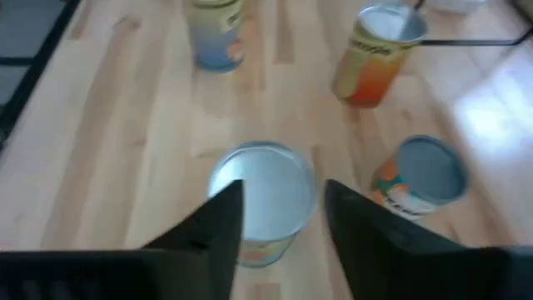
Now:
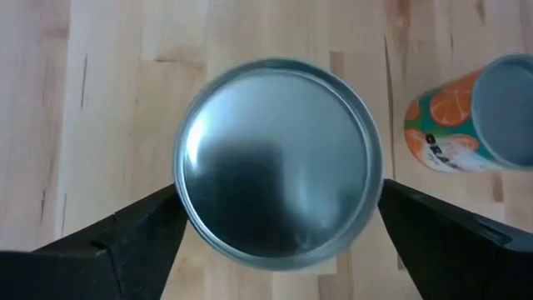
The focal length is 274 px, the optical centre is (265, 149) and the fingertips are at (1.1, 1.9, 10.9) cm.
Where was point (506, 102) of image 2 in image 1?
[420, 163]
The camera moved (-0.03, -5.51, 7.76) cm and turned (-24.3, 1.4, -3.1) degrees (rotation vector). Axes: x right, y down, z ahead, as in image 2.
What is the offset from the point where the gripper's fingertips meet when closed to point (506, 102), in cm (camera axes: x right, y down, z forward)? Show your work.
Match in image 1: (420, 163)
Lens distortion: small
Without the rotation = (420, 163) rotated by (24.3, -1.4, 3.1) degrees = (423, 52)
Disparity in x = 423 - 506 = -83 px
Pixels from centre = 423 - 265 = 158 px
Depth = (focal length * move right - pixels from centre * move ahead) / disparity = (274 * (-0.03) - 158 * 7.76) / (-83) = (-8.22 - 1226.08) / (-83) = -1234.3 / (-83) = 14.9 cm
Right of the camera ~ 13.3 cm
Down from the camera ~ -2.6 cm
From the fingertips = (right, down, depth) - fingertips = (13.3, -2.6, 14.9) - (1.1, 1.9, 10.9) = (12.2, -4.5, 4.0) cm
Between the fingers? no
